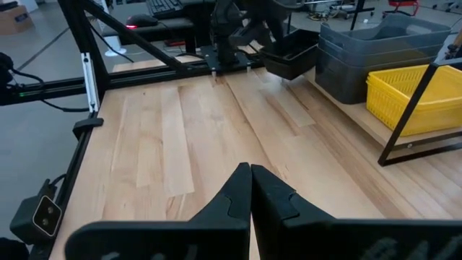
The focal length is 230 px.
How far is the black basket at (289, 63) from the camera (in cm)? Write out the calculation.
True size ≈ 9.5 cm
Edges: (284, 36), (303, 72)
Size in the image = √((303 − 284)² + (72 − 36)²) = 41 px
Depth = focal length × true size ÷ size in the image = 230 × 9.5 ÷ 41 = 53.3 cm
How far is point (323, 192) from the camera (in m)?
0.359
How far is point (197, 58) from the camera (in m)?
0.765
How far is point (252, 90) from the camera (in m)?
0.617
